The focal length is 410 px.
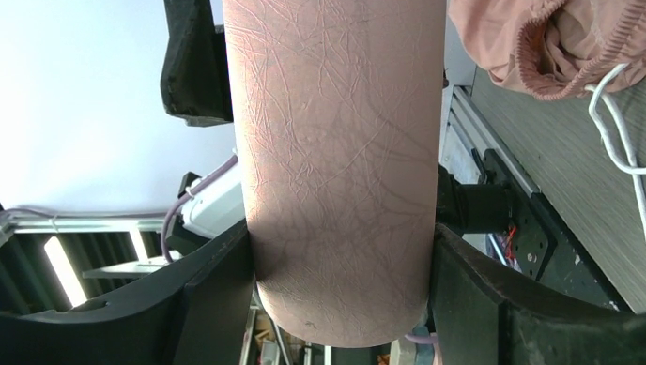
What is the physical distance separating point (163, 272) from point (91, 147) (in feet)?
2.886

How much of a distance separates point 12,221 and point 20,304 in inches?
99.56

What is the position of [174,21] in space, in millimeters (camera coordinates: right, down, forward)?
(-66, -72, 183)

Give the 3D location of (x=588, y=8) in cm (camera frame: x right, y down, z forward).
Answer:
(22.9, -15.0, 33.2)

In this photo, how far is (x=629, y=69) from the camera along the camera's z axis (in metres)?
0.272

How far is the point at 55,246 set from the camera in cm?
303.7

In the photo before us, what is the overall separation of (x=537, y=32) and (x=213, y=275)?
40.3cm

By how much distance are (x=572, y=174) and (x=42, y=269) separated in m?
3.532

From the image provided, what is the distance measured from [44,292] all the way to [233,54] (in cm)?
361.4

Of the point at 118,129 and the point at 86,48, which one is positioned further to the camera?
the point at 118,129

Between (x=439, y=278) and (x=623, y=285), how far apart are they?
0.278m

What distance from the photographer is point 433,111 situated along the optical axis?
115 millimetres

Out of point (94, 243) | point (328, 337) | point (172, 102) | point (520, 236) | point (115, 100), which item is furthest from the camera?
point (94, 243)

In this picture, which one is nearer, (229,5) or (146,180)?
(229,5)

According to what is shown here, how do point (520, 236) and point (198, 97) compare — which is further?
point (520, 236)

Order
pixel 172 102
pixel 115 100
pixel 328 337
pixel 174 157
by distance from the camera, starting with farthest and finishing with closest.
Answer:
pixel 174 157, pixel 115 100, pixel 172 102, pixel 328 337

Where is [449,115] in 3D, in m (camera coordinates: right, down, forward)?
(0.250, -0.131, 0.785)

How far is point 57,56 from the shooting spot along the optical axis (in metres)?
0.750

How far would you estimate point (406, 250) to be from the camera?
0.125 meters

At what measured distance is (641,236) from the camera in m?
0.284

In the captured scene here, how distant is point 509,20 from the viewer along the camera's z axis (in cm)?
45.3

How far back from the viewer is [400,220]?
4.76 inches

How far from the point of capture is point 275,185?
12.1 cm
